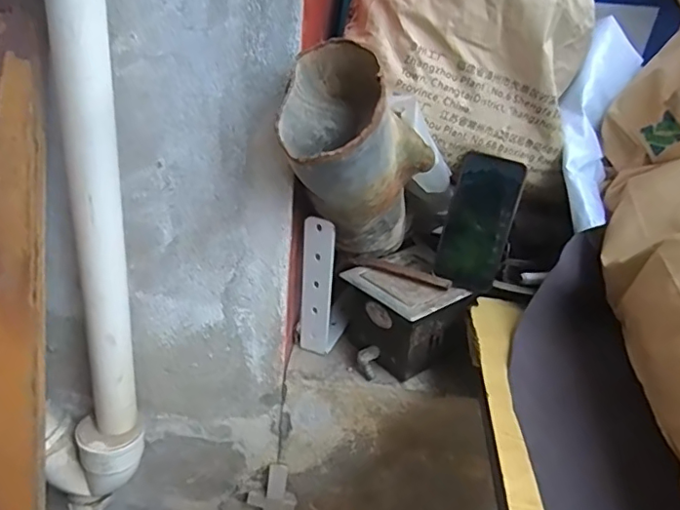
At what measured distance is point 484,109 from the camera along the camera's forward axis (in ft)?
2.167

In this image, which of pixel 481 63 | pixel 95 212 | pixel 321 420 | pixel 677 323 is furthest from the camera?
pixel 321 420

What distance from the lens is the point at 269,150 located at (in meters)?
0.569

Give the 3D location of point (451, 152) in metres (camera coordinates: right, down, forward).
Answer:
(0.139, -0.128, 0.683)

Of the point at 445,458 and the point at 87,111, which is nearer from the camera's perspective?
the point at 87,111

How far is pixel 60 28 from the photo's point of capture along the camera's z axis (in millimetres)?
482

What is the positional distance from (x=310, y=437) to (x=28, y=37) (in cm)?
56.7

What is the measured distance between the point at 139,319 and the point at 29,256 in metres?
0.160

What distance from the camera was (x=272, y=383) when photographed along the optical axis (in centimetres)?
71.2

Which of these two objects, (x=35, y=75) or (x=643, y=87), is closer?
(x=35, y=75)

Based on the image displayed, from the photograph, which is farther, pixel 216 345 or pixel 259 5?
pixel 216 345

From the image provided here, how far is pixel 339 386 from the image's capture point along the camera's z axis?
70.2 centimetres

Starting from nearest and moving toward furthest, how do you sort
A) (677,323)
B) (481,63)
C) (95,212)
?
1. (677,323)
2. (95,212)
3. (481,63)

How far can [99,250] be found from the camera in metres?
0.579

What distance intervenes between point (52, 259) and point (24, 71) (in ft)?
0.711

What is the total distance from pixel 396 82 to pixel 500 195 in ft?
0.612

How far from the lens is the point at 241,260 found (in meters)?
0.631

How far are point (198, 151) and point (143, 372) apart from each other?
0.315 metres

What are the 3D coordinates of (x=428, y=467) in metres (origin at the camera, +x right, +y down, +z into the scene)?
(0.122, 0.293, 0.752)

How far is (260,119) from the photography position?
1.819ft

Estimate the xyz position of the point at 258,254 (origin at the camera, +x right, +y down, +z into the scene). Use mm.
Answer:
(-94, -1, 623)

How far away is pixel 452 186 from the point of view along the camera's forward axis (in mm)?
701

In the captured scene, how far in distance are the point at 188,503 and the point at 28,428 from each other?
1.055ft
